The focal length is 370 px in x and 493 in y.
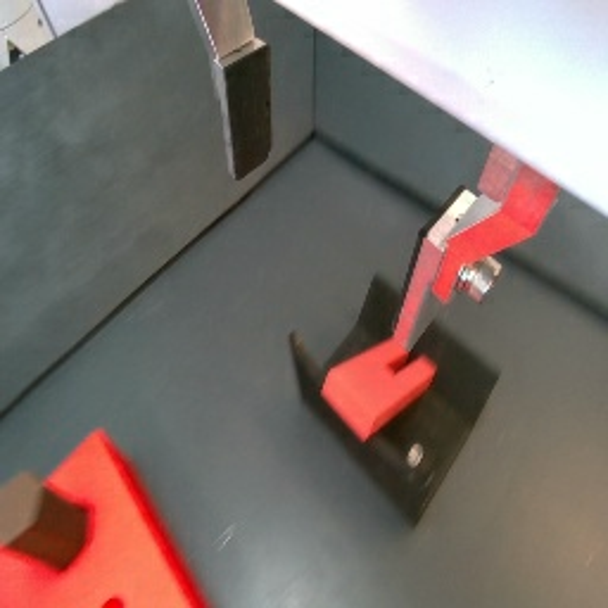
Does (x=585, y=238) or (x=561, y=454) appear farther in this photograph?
(x=585, y=238)

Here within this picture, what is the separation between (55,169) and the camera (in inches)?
15.13

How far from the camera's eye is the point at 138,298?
42.1 cm

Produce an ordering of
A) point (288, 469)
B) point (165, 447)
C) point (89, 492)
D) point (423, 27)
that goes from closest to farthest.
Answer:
point (423, 27) → point (89, 492) → point (288, 469) → point (165, 447)

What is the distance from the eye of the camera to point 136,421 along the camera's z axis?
347 mm

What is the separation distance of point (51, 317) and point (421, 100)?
1.443ft

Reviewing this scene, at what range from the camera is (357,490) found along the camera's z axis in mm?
291

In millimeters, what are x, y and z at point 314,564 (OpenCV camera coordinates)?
(13, 142, 271)

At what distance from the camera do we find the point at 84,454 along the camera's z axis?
282 mm

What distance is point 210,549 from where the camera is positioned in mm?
285

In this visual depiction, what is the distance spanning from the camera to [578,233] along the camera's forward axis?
336mm

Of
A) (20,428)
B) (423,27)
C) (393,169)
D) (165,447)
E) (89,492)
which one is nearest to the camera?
(423,27)

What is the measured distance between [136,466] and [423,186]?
36.5 cm

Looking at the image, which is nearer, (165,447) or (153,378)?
(165,447)

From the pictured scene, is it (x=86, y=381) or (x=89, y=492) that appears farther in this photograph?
(x=86, y=381)

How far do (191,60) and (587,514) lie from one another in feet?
1.645

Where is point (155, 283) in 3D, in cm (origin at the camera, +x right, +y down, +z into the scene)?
(-16.3, -2.0, 42.8)

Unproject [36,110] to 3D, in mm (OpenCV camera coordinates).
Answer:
(-267, -151, 377)

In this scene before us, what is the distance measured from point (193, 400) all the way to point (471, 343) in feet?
0.853

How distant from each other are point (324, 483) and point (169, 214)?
0.285 meters

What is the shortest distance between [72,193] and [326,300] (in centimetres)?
28.1

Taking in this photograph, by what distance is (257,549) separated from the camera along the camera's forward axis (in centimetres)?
28.1

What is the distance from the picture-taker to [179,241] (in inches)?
17.17
